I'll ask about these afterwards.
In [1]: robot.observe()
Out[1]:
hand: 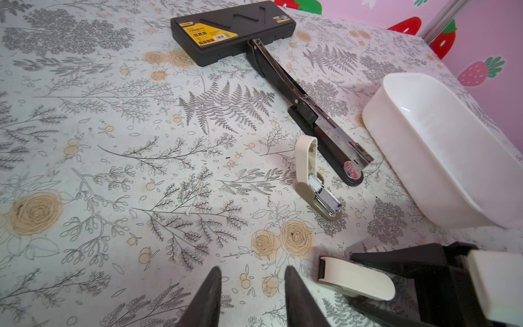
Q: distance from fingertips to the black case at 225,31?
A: 362 mm.
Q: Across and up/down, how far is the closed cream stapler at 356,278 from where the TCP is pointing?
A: Right: 100 mm; down: 78 mm.
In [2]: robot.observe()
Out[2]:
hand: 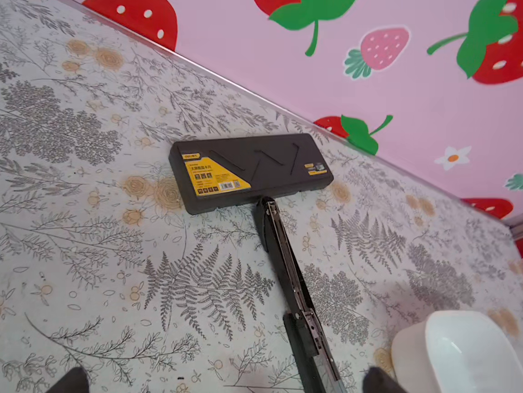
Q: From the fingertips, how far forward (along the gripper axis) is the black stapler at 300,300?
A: 210 mm.
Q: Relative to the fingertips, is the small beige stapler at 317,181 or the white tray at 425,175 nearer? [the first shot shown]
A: The small beige stapler.
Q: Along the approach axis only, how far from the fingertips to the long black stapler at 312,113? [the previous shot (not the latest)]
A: 221 mm.
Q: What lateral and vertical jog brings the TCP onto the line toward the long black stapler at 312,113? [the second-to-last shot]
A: Right: 91 mm; up: 36 mm.
